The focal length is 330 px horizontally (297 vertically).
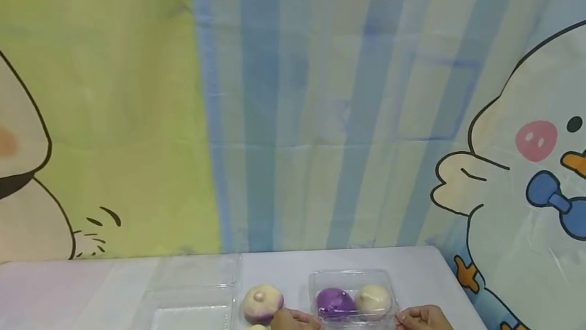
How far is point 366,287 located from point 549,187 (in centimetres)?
40.0

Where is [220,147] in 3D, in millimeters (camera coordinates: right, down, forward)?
(-126, -33, 602)

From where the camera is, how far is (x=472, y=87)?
61.9 cm

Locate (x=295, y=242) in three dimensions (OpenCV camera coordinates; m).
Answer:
(0.006, 0.206, 0.780)

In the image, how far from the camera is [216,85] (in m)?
0.54

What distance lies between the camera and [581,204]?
492 millimetres

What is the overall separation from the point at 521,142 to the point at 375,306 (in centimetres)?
46.3

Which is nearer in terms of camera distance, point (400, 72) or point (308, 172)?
point (400, 72)

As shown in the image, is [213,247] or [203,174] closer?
[203,174]

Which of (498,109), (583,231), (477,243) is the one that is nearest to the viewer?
(583,231)

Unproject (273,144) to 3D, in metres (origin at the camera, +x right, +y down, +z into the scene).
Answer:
(-0.035, -0.040, 0.608)

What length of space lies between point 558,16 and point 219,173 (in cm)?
65.0

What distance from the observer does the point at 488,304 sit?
0.67 meters

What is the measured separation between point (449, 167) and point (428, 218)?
0.544 feet

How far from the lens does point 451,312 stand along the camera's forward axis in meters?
0.66

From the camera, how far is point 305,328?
51.4 cm

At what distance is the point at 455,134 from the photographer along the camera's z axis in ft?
2.19

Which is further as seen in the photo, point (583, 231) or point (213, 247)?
point (213, 247)

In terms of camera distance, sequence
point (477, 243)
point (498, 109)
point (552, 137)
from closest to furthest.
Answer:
point (552, 137) → point (498, 109) → point (477, 243)

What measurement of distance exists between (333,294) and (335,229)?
0.18 meters

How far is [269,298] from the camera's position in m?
0.62

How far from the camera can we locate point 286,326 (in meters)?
0.51

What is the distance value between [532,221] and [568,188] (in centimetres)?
9.9
